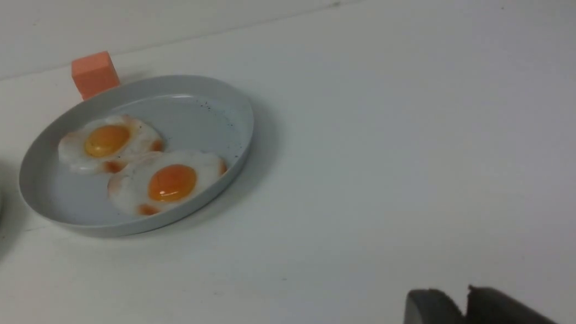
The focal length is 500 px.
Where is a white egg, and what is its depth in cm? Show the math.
Position in the image: (95, 154)
Edge pixels: (67, 165), (148, 125)
Span in the image = sqrt((148 - 67)**2 + (165 - 125)**2) = 90 px
Physical span ~ 7.4 cm
Depth = focal length * physical span / span in the image = 500 * 7.4 / 90 = 41.1 cm
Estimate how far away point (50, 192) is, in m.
0.390
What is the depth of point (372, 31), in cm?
48.8
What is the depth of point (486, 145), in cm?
34.3
